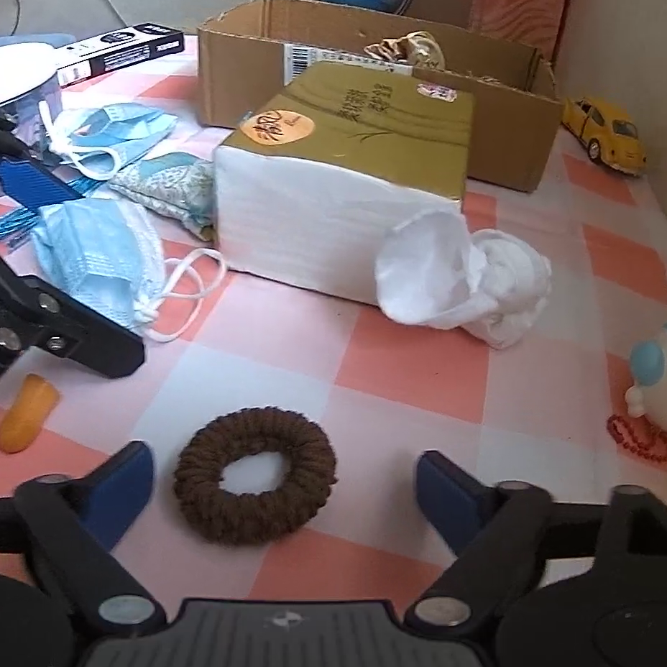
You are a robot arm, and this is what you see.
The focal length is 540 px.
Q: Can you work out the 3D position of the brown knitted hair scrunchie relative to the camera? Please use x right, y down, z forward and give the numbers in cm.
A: (-1.7, 5.1, 13.9)
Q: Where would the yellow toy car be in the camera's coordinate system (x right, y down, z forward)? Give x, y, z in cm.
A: (24.9, -15.7, 34.8)
